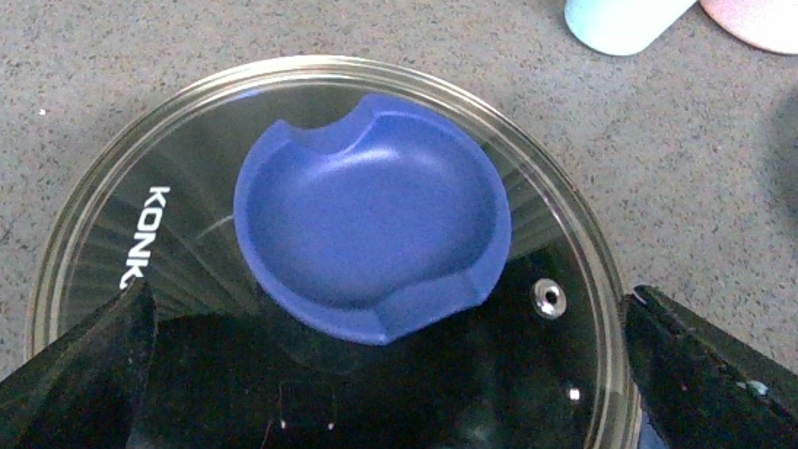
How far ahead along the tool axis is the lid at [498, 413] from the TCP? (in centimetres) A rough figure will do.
2 centimetres
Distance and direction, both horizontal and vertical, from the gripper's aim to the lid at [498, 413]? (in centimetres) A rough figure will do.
3 centimetres right, then 6 centimetres down
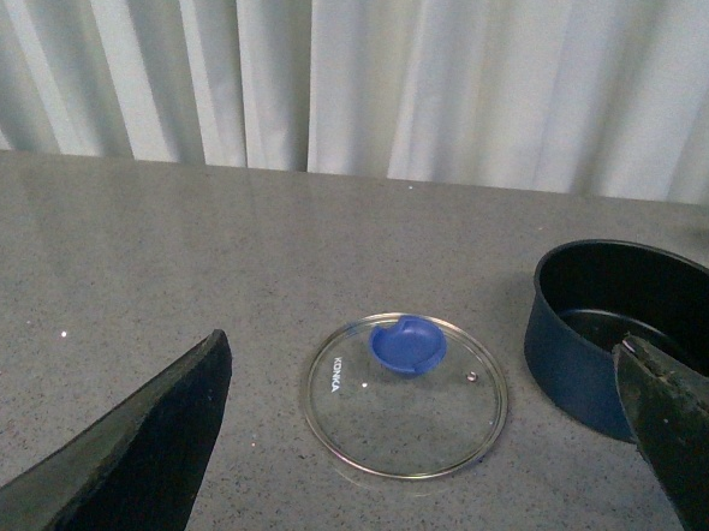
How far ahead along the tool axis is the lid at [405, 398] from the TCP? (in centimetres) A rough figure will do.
20 centimetres
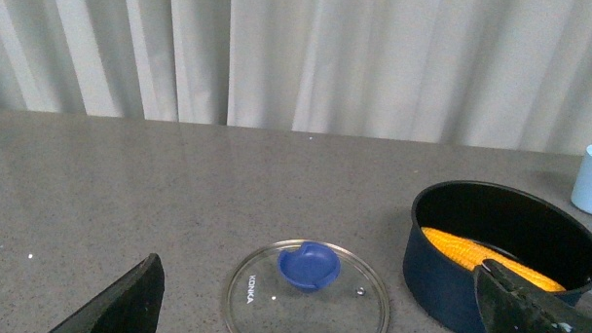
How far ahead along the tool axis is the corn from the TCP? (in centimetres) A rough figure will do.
22 centimetres
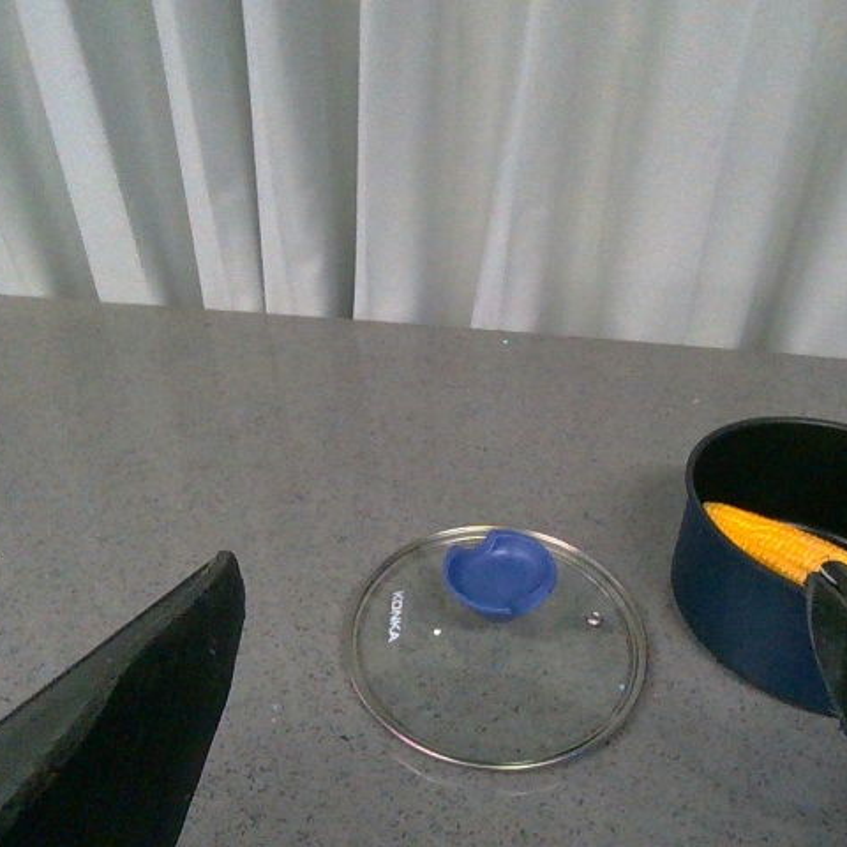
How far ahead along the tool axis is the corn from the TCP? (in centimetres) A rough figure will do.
22 centimetres
